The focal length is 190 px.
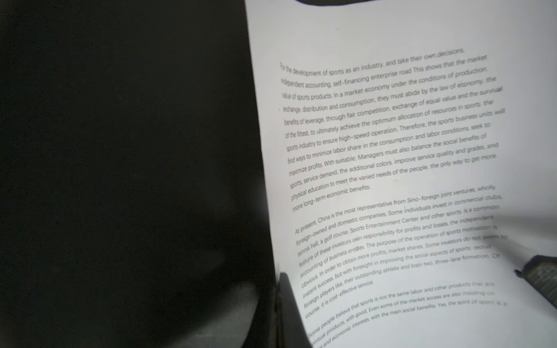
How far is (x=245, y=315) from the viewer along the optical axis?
10.5 cm

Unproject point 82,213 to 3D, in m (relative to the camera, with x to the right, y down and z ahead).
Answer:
(-0.077, 0.015, 0.077)

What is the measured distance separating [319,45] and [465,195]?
124 millimetres

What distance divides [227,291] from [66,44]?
119 millimetres

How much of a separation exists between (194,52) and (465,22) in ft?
0.486

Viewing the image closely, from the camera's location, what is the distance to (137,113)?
0.271ft

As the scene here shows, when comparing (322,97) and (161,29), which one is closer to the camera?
(161,29)

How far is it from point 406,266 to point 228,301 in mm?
113

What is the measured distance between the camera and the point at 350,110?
0.113 metres

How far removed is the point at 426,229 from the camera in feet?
0.406

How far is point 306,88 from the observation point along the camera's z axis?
0.106 metres

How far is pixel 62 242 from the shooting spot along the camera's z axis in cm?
7.5

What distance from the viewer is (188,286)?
0.093m

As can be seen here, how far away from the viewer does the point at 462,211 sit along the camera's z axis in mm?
123

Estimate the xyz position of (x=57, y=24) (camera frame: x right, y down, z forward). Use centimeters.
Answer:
(-8.1, -5.1, 7.2)

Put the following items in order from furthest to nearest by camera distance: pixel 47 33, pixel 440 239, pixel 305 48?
1. pixel 440 239
2. pixel 305 48
3. pixel 47 33

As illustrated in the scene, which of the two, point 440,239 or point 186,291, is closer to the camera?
point 186,291

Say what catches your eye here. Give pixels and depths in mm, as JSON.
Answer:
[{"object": "files", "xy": [392, 151], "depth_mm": 117}]
